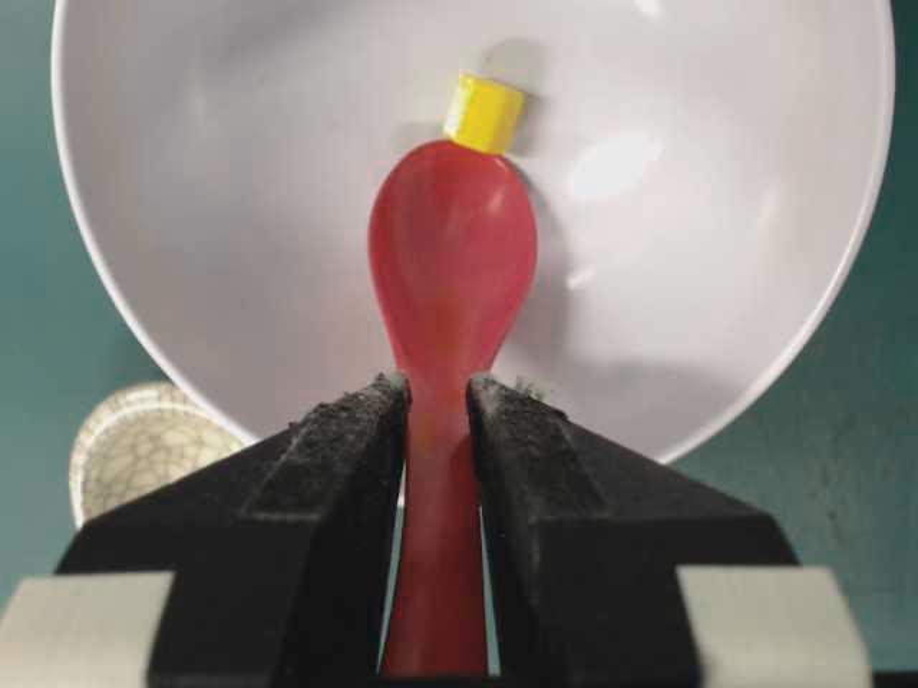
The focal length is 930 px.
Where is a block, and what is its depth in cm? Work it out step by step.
Pixel: (484, 113)
Endpoints: (474, 151), (496, 81)
Size in the image = sqrt((496 - 474)^2 + (151 - 81)^2) = 73 px
Real size: about 1.5 cm
Distance = focal length * real size / size in the image = 930 * 1.5 / 73 = 19.1 cm
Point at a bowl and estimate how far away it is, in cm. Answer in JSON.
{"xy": [717, 287], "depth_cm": 19.3}
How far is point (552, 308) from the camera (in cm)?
21.6
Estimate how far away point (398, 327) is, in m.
0.18
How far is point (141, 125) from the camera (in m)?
0.18
